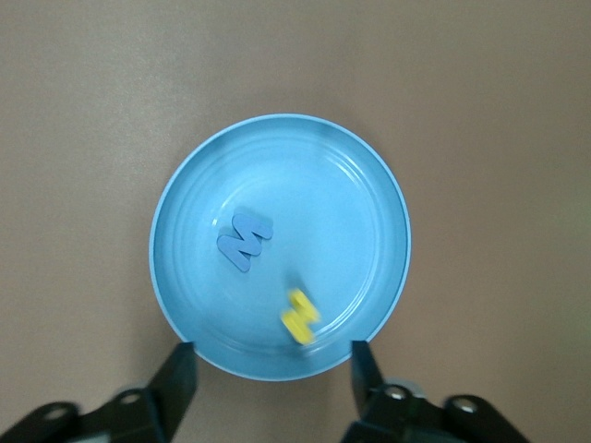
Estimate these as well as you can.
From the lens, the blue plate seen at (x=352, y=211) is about 11.6in away.
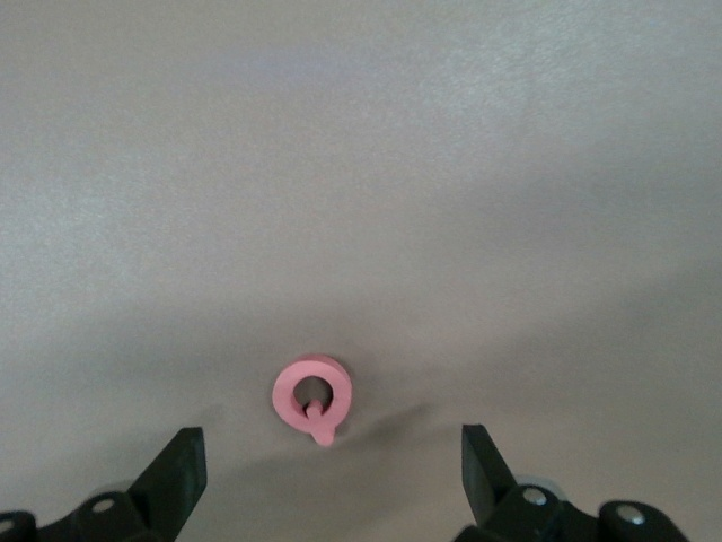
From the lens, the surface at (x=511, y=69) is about 6.8in away.
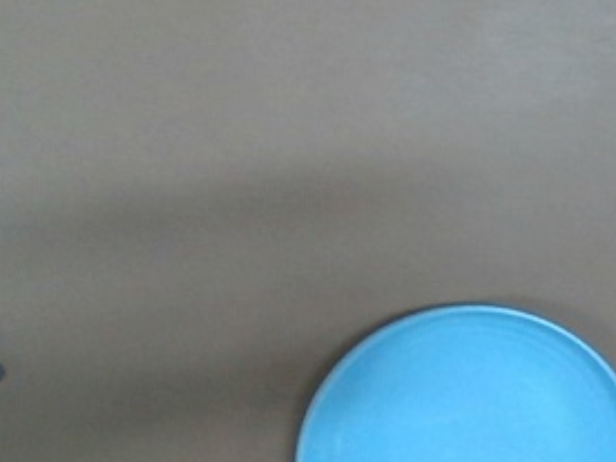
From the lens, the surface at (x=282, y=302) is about 19.6in away.
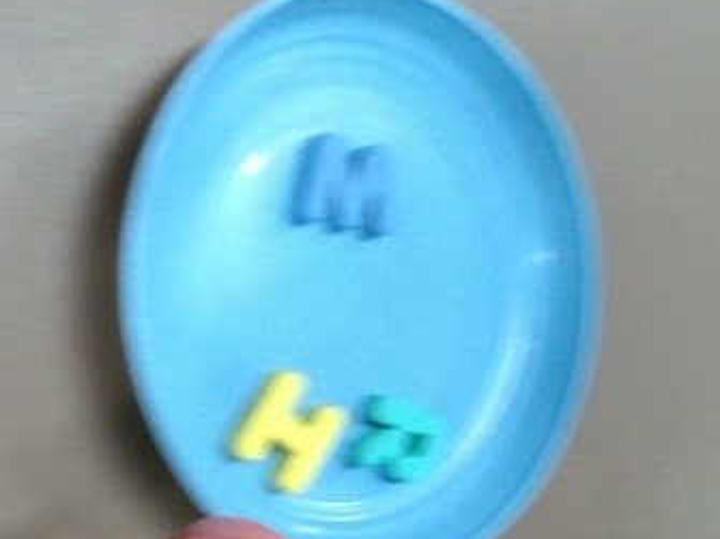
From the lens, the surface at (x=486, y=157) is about 13.1in away.
